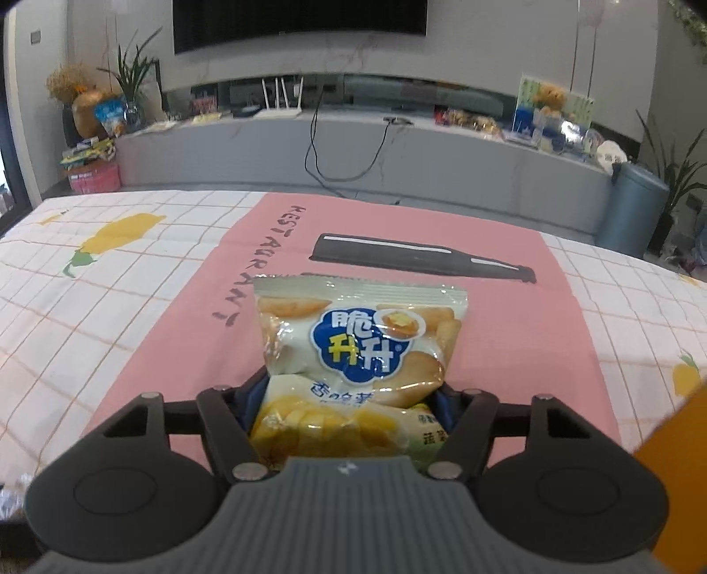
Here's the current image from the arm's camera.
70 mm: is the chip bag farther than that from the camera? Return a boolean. True
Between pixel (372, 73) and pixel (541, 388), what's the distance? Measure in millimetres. Around 1469 mm, point to point.
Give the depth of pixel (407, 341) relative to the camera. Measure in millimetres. It's roughly 113 mm from the lens.
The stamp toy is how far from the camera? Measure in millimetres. I can't see the stamp toy here.
